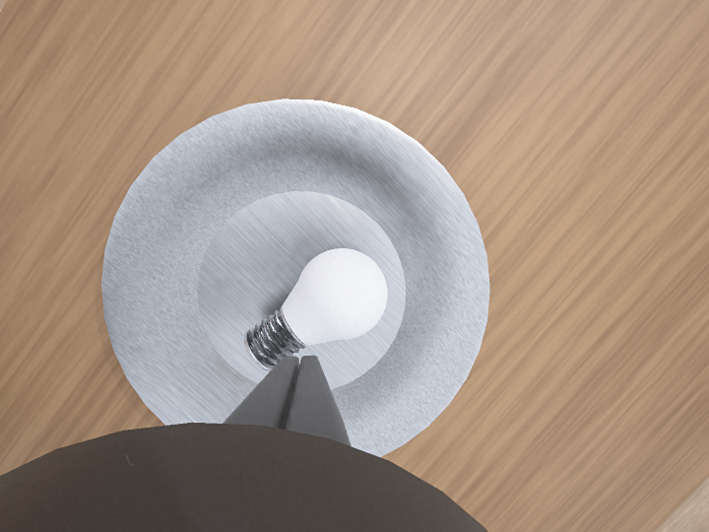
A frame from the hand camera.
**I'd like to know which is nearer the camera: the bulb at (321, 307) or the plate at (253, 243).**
The bulb sits closer.

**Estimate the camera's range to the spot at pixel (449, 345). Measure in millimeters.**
I'd estimate 225 millimeters.

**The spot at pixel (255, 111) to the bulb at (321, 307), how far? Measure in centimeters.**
About 10.7 centimeters, straight-line.

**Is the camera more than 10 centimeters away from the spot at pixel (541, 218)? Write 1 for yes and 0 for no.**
1

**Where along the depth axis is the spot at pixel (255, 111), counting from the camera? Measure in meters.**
It's about 0.195 meters away.

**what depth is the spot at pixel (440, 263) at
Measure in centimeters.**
Approximately 21.9 centimeters.

